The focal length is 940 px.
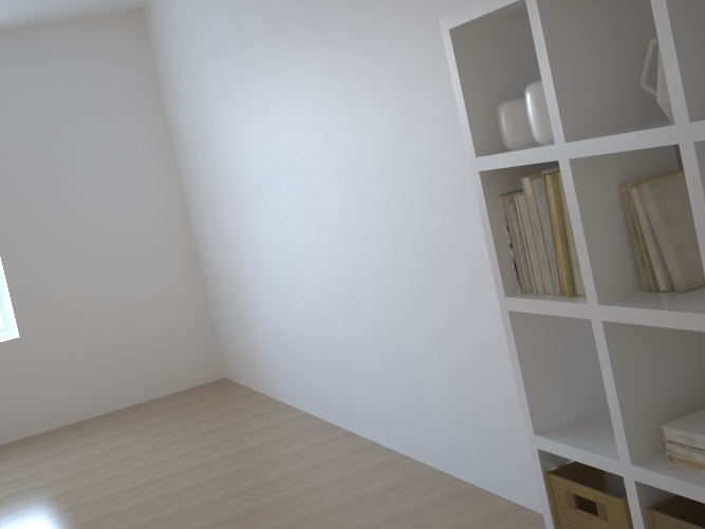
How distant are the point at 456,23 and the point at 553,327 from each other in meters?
0.92

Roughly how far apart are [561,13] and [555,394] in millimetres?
1111

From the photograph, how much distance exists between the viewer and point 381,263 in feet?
13.8

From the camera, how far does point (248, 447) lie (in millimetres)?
5104

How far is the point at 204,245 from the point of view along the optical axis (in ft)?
21.9

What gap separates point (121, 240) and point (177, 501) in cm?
268

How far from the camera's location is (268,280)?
18.4ft

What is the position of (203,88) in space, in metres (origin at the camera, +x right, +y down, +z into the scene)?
(-0.94, -1.12, 5.84)

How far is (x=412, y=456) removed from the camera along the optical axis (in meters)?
4.40

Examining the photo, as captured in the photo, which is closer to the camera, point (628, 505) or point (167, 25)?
point (628, 505)

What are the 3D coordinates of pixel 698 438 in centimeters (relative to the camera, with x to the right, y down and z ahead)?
(80, 40, 227)

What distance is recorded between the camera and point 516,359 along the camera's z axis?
9.05ft

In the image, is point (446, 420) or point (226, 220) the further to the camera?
point (226, 220)

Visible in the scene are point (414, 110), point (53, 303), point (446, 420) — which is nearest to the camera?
point (414, 110)

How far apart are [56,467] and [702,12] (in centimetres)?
463

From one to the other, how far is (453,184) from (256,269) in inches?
98.0

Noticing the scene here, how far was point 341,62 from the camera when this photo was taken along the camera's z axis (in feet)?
13.3

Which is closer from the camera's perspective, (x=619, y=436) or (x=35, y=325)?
(x=619, y=436)

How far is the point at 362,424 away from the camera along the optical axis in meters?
4.85

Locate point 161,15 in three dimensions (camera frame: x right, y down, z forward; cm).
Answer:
(-131, -171, 628)

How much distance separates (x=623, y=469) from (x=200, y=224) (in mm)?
4617

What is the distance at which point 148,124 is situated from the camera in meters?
6.73

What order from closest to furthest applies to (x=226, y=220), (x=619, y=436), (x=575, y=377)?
(x=619, y=436), (x=575, y=377), (x=226, y=220)
